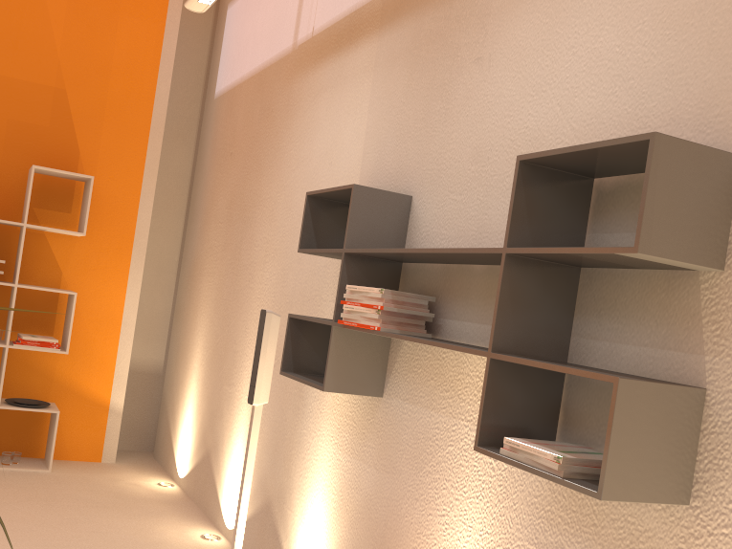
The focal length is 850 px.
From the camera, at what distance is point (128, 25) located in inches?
239

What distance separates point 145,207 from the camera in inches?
242

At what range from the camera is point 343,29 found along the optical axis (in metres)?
4.21

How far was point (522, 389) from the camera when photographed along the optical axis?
2.30 meters

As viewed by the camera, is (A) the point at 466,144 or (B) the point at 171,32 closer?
(A) the point at 466,144

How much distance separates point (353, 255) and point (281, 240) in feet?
4.70

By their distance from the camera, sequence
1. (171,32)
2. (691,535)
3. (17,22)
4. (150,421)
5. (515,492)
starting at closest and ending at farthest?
(691,535)
(515,492)
(17,22)
(171,32)
(150,421)

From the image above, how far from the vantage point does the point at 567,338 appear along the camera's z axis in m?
2.35

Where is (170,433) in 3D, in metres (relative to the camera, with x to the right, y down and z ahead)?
(-1.43, 1.17, 6.12)

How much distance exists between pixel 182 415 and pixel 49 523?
1570mm

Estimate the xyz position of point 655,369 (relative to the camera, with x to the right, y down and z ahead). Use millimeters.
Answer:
(693, 229, 2068)

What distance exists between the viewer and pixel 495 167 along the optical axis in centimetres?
283

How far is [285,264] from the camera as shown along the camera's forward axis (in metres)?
4.47

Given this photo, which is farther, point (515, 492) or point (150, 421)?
point (150, 421)

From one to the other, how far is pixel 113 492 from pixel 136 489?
0.19 m

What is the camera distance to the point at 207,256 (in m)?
5.91

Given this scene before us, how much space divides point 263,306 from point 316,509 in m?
1.37

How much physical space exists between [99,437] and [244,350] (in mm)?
1848

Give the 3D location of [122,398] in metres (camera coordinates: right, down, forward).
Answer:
(-1.78, 0.91, 6.10)

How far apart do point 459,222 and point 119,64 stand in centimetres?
394

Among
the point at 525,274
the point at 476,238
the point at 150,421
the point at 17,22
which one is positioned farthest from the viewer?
the point at 150,421

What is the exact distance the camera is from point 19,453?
5.59 meters
